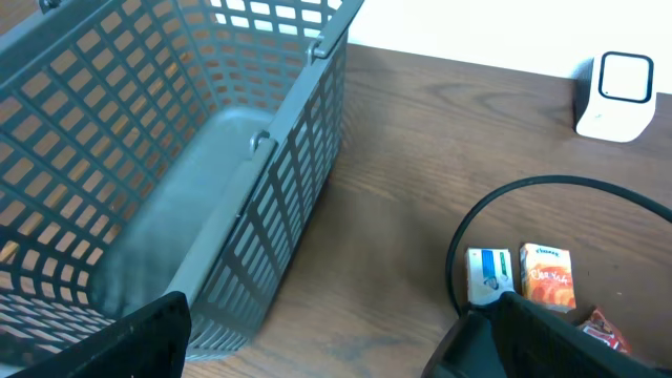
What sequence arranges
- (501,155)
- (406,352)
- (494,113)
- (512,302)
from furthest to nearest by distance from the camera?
(494,113) > (501,155) > (406,352) > (512,302)

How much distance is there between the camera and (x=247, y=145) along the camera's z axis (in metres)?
0.543

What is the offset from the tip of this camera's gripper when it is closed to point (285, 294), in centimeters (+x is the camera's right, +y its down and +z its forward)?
(-6.9, 10.2, 34.6)

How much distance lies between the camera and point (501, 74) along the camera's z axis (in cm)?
64.0

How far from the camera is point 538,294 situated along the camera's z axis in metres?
0.402

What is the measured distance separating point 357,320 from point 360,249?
0.309 feet

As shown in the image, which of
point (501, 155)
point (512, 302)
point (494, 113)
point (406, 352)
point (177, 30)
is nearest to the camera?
point (512, 302)

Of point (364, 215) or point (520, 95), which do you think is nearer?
point (364, 215)

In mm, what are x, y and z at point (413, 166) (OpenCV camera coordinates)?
(117, -37, 538)

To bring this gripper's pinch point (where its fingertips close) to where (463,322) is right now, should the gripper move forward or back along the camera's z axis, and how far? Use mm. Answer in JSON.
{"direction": "forward", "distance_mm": 114}

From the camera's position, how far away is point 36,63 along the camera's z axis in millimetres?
322

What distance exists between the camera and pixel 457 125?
0.577 meters

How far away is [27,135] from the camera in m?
0.326

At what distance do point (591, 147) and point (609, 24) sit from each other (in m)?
0.199

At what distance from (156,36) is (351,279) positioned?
15.86 inches

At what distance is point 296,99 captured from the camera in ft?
0.806

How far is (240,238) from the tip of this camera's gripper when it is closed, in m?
0.166

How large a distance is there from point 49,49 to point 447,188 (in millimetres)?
500

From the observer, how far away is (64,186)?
0.365 metres

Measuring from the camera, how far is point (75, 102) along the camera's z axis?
0.360m

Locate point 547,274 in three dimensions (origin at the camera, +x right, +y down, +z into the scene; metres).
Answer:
(0.253, 0.103, 0.410)

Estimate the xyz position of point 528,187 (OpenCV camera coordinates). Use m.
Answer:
(0.283, -0.003, 0.506)

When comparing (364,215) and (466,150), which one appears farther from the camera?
(466,150)

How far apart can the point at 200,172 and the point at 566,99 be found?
0.634 meters

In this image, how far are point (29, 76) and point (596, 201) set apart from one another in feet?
2.286

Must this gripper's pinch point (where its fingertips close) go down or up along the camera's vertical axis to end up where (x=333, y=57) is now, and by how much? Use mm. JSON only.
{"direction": "up", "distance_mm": 146}

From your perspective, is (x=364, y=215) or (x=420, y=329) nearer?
(x=420, y=329)
